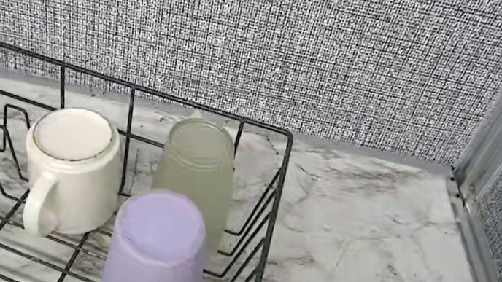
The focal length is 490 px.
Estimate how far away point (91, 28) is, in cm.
65.6
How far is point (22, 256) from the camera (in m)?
0.470
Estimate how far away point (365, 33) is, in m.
0.599
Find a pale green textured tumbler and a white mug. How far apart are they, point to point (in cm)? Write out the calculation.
Pale green textured tumbler: pixel (194, 173), depth ≈ 39.8 cm
White mug: pixel (72, 139), depth ≈ 43.7 cm
Difference across the image ≈ 11.2 cm
Depth difference = 43.7 − 39.8 = 3.9 cm
Total distance = √(difference across the image² + depth difference²) = √(11.2² + 3.9²) = 11.9 cm
